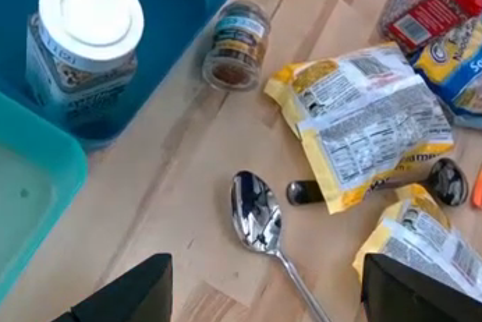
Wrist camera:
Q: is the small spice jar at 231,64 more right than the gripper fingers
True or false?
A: False.
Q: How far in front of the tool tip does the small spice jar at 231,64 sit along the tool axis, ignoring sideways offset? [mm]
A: 227 mm.
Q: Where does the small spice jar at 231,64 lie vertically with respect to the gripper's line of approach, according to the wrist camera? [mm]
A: 32 mm up.
